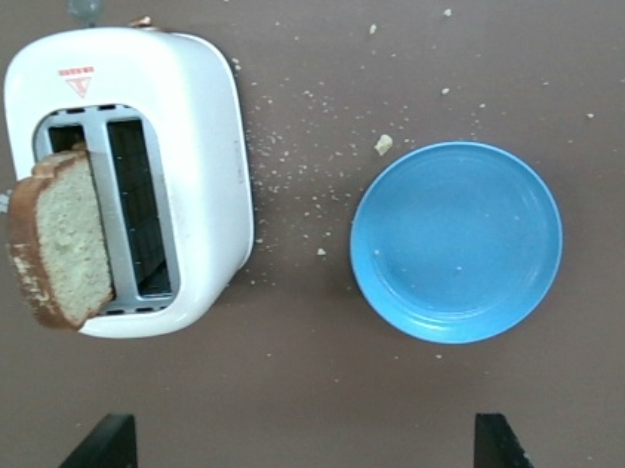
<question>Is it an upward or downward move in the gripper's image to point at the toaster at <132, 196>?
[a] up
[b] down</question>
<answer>[a]</answer>
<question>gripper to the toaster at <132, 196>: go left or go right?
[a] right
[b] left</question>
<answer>[b]</answer>
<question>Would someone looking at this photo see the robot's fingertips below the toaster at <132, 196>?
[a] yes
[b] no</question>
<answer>[a]</answer>
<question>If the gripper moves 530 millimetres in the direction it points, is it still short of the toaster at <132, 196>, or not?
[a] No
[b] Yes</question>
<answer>[a]</answer>
